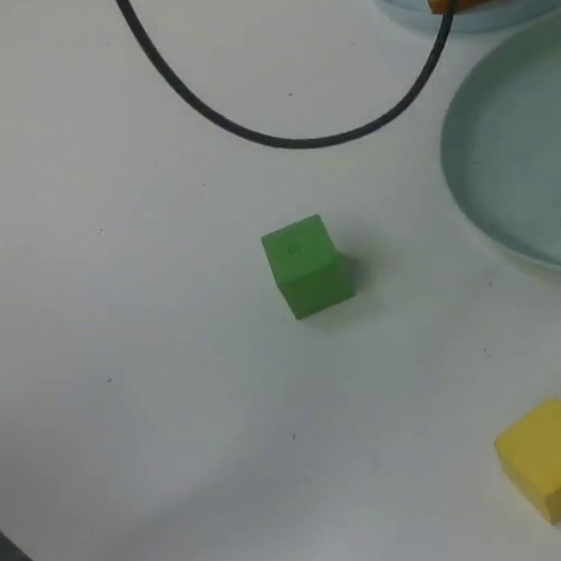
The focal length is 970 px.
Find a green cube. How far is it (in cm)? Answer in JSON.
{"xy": [308, 265], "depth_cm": 49.7}
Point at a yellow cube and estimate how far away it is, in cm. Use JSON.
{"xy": [556, 461], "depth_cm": 41.2}
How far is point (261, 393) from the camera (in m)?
0.51
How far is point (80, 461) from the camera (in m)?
0.51
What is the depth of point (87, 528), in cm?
49.1
